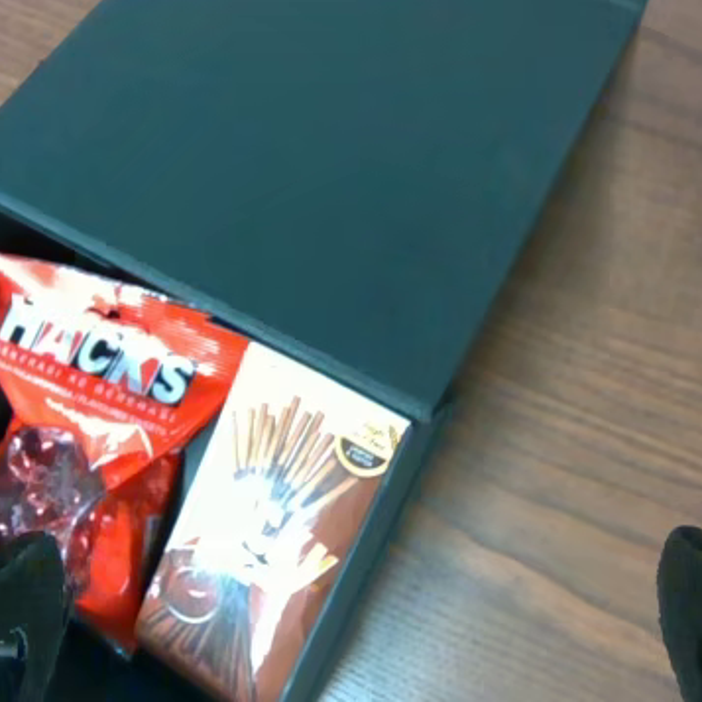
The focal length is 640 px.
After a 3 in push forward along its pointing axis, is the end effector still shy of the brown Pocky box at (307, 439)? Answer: Yep.
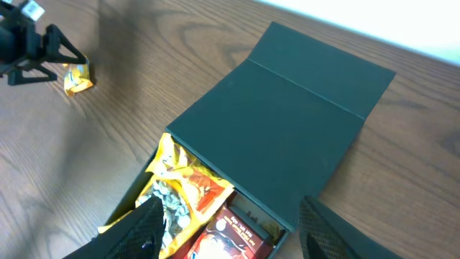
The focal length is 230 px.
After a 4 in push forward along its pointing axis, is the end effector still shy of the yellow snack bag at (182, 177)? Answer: Yep.
